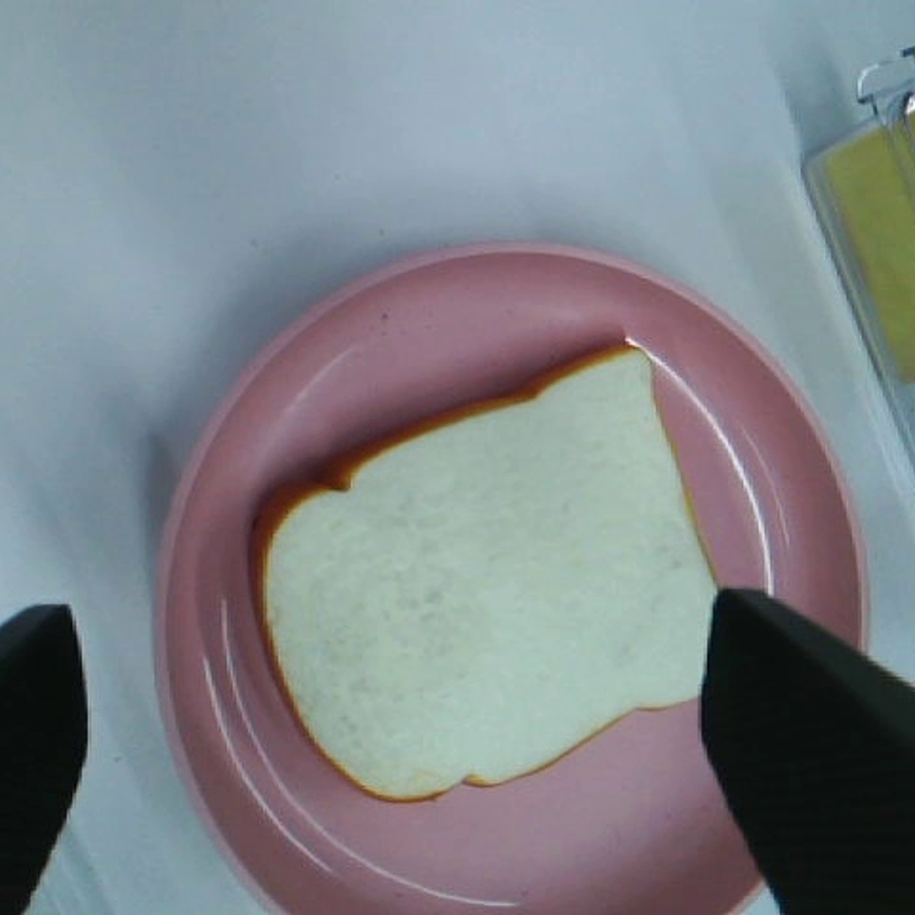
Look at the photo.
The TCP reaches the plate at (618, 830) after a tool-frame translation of 0.073 m to the right, 0.152 m down and 0.127 m forward.
